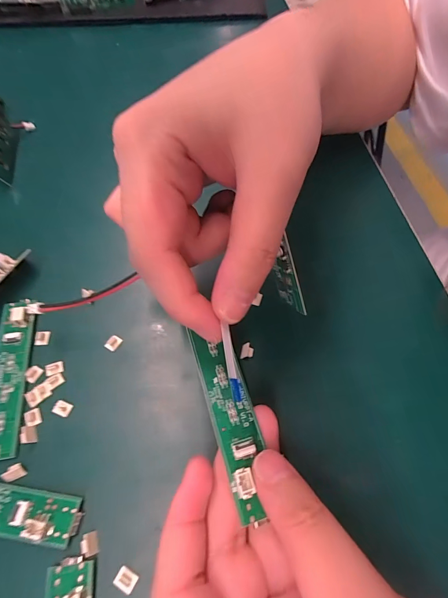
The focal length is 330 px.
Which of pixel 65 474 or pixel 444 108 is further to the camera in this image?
pixel 444 108

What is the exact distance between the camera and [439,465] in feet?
0.548

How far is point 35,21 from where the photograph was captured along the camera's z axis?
37.8 cm

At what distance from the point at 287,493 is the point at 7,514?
0.393 ft

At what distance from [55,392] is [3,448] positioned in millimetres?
31

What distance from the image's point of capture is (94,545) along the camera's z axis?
140 millimetres

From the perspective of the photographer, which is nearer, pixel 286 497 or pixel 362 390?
pixel 286 497

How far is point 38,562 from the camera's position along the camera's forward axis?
0.137 meters

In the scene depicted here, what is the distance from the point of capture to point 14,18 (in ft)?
1.245

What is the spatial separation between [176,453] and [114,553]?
4.3cm

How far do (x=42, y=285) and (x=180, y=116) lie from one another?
156 mm

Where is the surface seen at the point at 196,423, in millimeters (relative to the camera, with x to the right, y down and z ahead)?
(-13, 61, 165)

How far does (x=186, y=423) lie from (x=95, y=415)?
0.046 meters

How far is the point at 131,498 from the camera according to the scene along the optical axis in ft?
0.492

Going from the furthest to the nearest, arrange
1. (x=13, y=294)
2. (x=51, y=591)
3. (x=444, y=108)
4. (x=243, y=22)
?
(x=243, y=22) > (x=444, y=108) > (x=13, y=294) > (x=51, y=591)

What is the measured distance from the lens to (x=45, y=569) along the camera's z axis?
0.443ft

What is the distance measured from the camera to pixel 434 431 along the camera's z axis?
17.2 centimetres

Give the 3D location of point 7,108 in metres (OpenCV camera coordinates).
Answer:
(-0.176, -0.155, 0.272)

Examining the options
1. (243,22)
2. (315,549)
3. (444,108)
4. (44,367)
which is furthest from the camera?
(243,22)

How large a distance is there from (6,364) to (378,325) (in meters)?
0.213

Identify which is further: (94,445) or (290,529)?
(94,445)

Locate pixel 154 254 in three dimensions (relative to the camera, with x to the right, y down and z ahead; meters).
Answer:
(-0.022, -0.015, 0.109)

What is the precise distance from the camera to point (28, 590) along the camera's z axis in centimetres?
13.2
